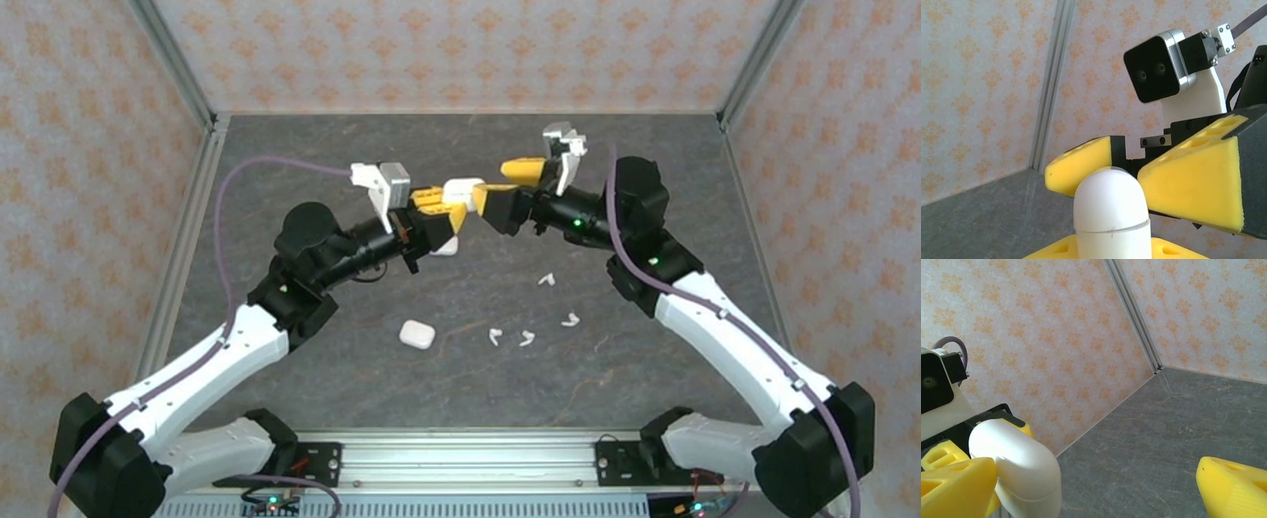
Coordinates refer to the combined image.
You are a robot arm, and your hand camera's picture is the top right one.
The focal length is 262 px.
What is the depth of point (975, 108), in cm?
63.9
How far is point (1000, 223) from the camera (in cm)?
59.5
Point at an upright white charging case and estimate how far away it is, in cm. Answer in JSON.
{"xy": [1110, 242], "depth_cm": 6.4}
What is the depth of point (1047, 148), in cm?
90.0
